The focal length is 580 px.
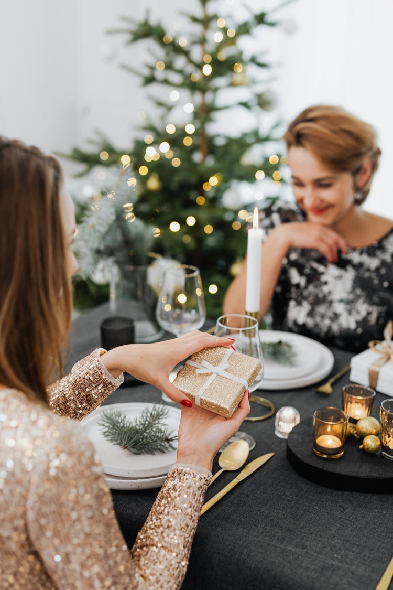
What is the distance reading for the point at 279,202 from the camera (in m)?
2.02

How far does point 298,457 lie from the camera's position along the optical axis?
98 centimetres

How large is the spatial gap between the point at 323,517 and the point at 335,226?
1164 mm

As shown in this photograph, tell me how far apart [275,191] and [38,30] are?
1.69m

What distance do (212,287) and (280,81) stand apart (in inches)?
51.1

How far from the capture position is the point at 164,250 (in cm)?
271

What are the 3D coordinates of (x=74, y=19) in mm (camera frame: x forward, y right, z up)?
(3652, -776, 1747)

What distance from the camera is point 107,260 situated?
144 centimetres

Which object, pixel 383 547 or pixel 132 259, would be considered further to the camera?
pixel 132 259

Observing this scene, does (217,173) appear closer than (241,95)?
Yes

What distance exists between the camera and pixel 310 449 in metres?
1.01

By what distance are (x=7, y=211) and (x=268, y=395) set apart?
76 cm

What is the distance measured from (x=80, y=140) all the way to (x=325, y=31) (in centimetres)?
181

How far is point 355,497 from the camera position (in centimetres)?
93

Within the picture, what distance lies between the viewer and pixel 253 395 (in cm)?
126

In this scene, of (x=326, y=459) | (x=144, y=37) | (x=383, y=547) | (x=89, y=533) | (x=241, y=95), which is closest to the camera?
(x=89, y=533)

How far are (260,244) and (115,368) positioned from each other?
0.37m

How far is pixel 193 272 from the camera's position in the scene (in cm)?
133

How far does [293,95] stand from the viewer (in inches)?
119

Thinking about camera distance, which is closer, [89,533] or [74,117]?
[89,533]

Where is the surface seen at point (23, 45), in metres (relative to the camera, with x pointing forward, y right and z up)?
(3.29, -0.99, 1.43)

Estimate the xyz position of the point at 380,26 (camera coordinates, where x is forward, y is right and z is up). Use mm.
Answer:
(2633, 839, 1226)

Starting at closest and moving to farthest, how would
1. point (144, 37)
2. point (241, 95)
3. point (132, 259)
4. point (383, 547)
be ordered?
point (383, 547) → point (132, 259) → point (144, 37) → point (241, 95)
